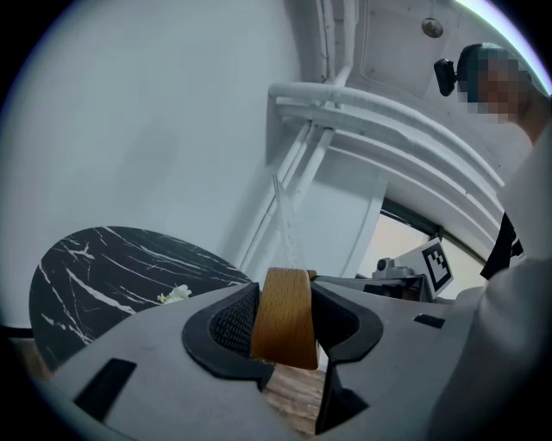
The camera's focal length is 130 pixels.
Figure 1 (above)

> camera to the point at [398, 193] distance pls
Approximately 37.4 inches
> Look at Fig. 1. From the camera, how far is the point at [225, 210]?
Approximately 39.3 inches
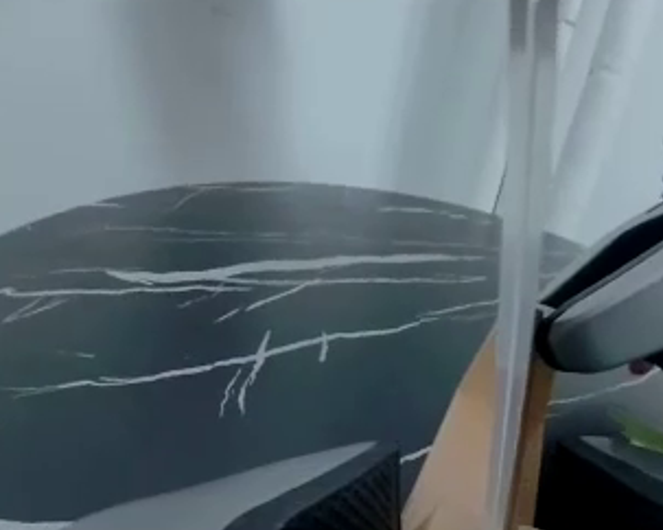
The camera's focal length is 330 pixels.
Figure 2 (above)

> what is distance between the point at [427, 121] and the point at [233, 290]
Approximately 28.9 inches
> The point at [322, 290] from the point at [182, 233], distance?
Approximately 5.7 inches
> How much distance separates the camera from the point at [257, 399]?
Approximately 5.9 inches
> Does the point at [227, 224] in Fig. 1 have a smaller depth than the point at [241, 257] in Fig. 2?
No
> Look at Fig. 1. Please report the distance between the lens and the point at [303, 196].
Approximately 34.6 inches
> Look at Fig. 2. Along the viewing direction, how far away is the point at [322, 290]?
Approximately 9.2 inches
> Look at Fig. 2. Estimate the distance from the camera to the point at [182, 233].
Approximately 11.7 inches
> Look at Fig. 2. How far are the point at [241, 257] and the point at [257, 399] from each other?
Approximately 5.4 inches
